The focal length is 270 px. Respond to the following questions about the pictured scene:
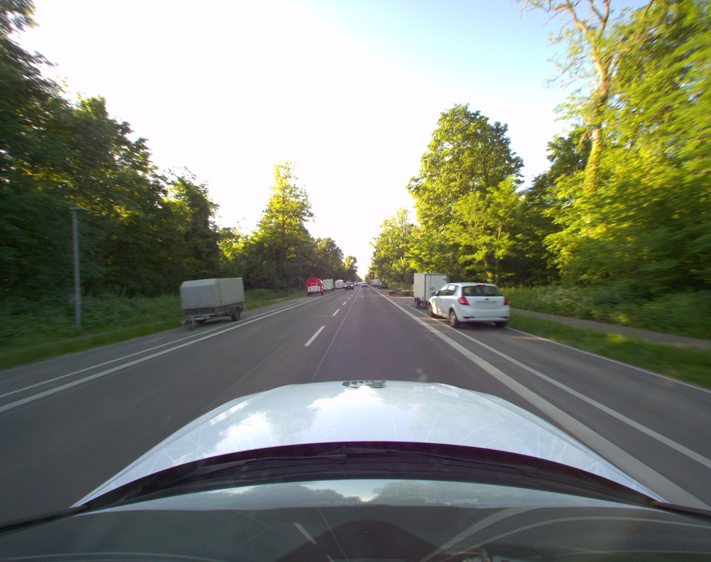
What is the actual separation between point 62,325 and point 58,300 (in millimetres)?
3546

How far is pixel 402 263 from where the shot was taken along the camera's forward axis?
64.7 meters

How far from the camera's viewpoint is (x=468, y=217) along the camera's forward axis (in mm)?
23999

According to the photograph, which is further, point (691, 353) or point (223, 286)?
point (223, 286)

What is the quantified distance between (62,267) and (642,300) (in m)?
27.0

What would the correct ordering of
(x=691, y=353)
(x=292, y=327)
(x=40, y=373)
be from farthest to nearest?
1. (x=292, y=327)
2. (x=40, y=373)
3. (x=691, y=353)

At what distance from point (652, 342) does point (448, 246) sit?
78.8 ft

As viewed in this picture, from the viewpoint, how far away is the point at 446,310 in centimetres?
943

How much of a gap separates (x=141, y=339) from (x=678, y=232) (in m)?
17.9

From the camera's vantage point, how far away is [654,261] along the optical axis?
9.52 m

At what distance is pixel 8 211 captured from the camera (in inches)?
403

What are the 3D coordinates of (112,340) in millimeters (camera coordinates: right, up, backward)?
(-8100, -1983, -8692)

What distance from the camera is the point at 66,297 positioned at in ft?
42.1

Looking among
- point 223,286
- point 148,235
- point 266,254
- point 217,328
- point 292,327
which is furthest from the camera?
point 266,254

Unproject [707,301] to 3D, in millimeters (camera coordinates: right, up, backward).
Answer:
(9846, -606, -7544)

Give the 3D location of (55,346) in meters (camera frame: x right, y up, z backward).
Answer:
(-8.53, -1.86, -7.44)

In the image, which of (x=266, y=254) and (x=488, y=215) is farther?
(x=266, y=254)

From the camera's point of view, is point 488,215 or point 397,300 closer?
point 397,300

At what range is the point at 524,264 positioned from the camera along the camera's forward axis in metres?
29.2

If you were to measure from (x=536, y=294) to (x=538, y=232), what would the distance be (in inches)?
445

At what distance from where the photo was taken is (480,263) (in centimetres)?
2655

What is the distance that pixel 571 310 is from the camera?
11.1 meters

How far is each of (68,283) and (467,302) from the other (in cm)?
1888
